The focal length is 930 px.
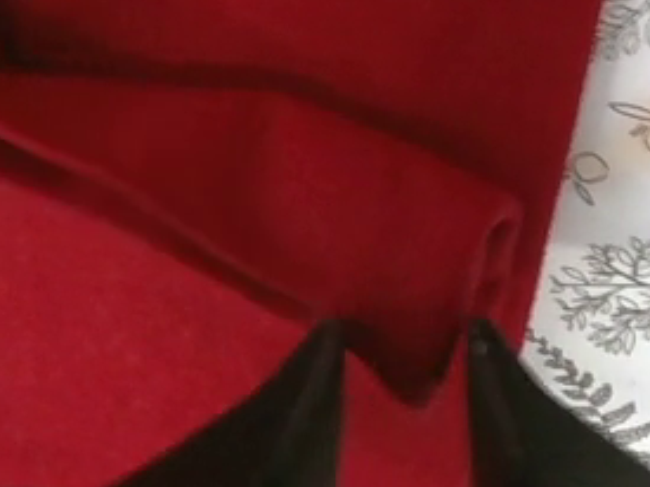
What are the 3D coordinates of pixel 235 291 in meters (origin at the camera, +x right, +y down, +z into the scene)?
(-0.015, 0.008, 0.161)

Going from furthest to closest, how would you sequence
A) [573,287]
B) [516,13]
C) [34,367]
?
[34,367]
[573,287]
[516,13]

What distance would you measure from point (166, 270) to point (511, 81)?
0.074 meters

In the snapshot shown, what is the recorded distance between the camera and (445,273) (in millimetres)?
138

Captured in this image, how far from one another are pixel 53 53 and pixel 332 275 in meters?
0.061

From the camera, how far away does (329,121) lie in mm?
146

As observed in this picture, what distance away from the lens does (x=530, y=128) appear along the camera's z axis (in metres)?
0.145

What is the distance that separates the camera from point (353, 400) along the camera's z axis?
0.176 metres

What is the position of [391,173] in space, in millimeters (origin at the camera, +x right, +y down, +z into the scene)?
(10, -11, 141)

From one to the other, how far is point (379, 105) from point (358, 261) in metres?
0.026

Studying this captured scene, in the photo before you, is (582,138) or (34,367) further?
(34,367)

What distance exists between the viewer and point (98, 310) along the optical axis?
0.612ft

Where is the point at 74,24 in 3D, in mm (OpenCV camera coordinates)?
(-41, -36, 155)

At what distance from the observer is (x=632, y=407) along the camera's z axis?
0.581 feet

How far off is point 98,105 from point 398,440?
0.083 m

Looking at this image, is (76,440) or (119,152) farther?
(76,440)

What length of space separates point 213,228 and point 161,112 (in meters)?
0.020

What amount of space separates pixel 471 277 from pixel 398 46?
0.125 ft

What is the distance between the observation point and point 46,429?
0.205m

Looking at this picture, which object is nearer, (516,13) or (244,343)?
(516,13)

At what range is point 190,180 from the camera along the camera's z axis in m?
0.145

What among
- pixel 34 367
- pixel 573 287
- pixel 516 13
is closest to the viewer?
pixel 516 13

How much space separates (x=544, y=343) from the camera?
176 millimetres
